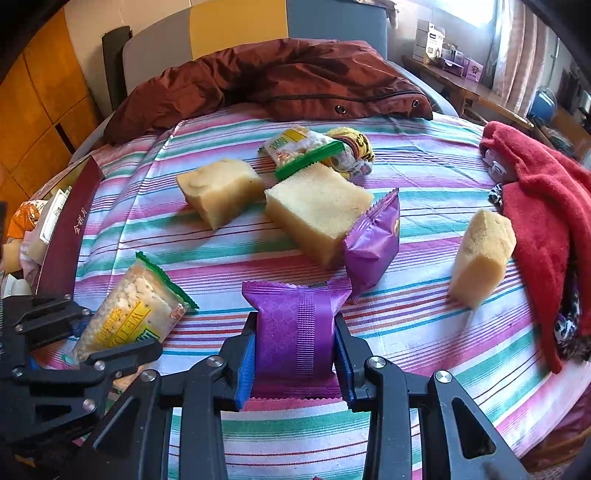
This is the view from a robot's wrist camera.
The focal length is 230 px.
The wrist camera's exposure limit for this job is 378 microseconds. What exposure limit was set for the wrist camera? 378 microseconds
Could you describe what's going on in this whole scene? A black robotic gripper reaches over a striped cloth scattered with purple packets, clear and green packages, and pale yellow sponge-like blocks. A brown padded garment lies at the back, a red fuzzy cloth is on the right, and an open dark red box is on the left. Behind them are a curtain and a wooden table in a bright room.
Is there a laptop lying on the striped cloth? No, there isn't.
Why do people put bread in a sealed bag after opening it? Sealing it helps keep the bread from drying out.
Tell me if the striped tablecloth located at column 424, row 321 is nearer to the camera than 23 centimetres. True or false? True
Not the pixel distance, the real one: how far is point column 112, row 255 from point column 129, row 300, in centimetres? 11.3 centimetres
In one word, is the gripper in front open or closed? Open
